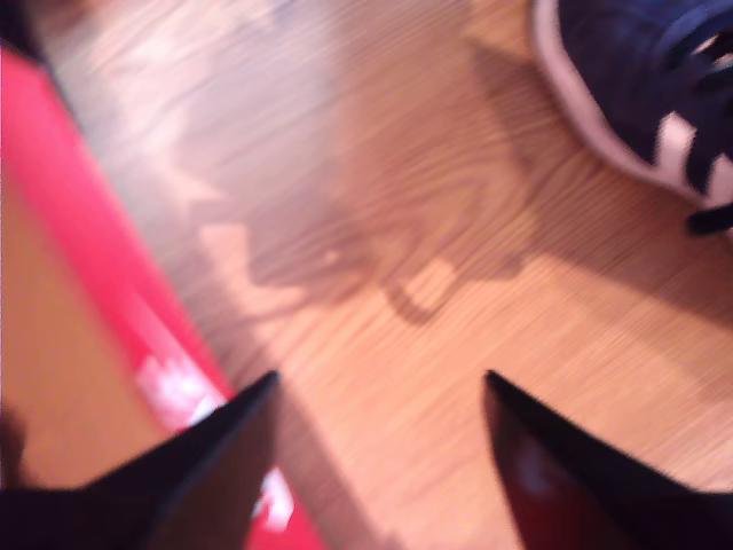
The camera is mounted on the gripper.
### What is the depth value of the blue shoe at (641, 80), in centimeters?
Around 22.3 cm.

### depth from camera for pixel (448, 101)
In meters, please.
Close to 0.273 m.

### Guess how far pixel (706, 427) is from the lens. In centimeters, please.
The camera is 27.4 cm from pixel (706, 427).

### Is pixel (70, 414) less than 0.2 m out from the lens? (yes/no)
no

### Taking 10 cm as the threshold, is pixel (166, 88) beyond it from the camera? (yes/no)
yes

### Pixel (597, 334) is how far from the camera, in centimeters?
27.2 cm from the camera.

